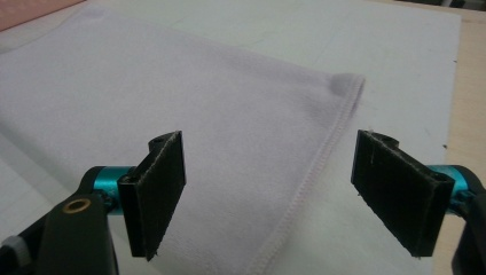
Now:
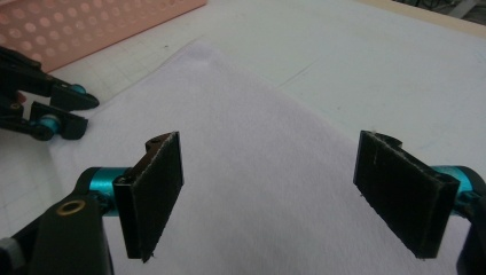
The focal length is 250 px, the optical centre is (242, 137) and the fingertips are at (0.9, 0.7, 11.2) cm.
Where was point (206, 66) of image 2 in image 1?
[100, 20]
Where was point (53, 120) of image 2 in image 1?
out of view
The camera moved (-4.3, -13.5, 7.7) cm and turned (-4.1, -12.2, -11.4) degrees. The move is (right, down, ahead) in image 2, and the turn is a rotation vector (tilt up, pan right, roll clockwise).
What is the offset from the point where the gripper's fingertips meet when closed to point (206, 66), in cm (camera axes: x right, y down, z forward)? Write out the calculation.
Match in image 1: (100, 20)
Lens distortion: small
Without the rotation = (100, 20) rotated by (4.1, 12.2, 11.4) degrees = (185, -12)
Shift in y = -12 − 66 = -78 px
Pixels from centre = -12 − 137 = -149 px
Depth = (focal length × move down − pixels from centre × move ahead) / shift = (250 × (-13.5) − (-149) × 7.7) / (-78) = (-3375 − (-1147.3)) / (-78) = -2227.7 / (-78) = 28.6 cm
Right of the camera = (x − centre x) × depth / focal length = (206 − 242) × 28.6 / 250 = -4.1 cm
Down from the camera = (y − centre y) × depth / focal length = (66 − 137) × 28.6 / 250 = -8.1 cm
Offset = (right, down, depth) − fingertips = (-4.1, -8.1, 28.6) − (0.9, 0.7, 11.2) = (-5.0, -8.8, 17.4) cm
Between the fingers? no
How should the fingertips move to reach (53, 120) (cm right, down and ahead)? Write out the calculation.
Match in image 1: out of view, so can't triangulate
Depth by eye ≈ 20.6 cm
Right of the camera ≈ -15.8 cm
Down from the camera ≈ -1.4 cm
Offset = (right, down, depth) − fingertips = (-15.8, -1.4, 20.6) − (0.9, 0.7, 11.2) = (-16.7, -2.1, 9.4) cm
Between the fingers? no
